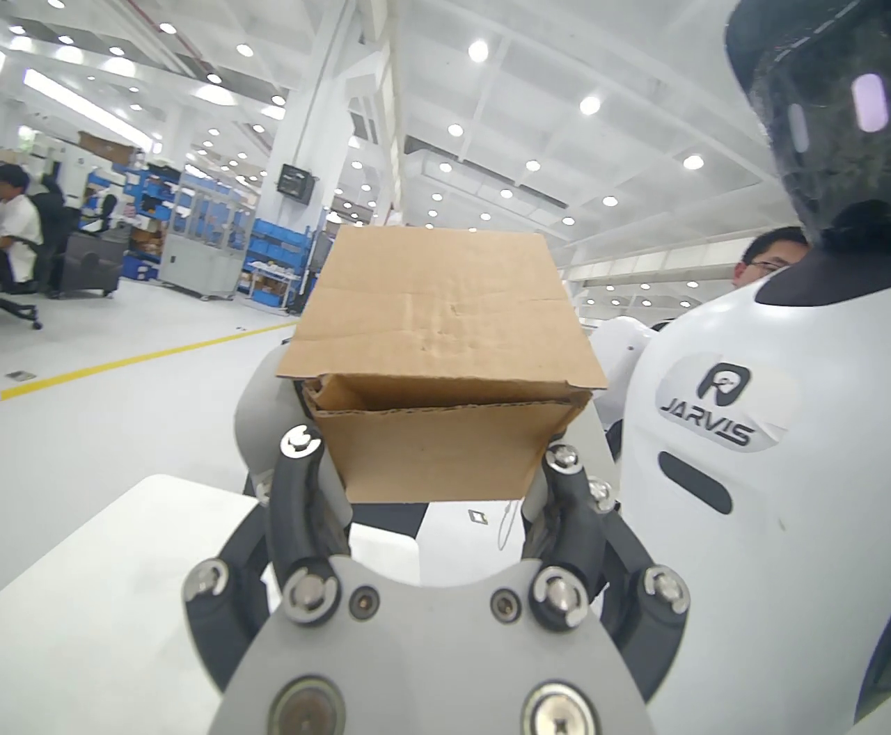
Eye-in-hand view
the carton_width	0.080 m.
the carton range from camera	0.092 m.
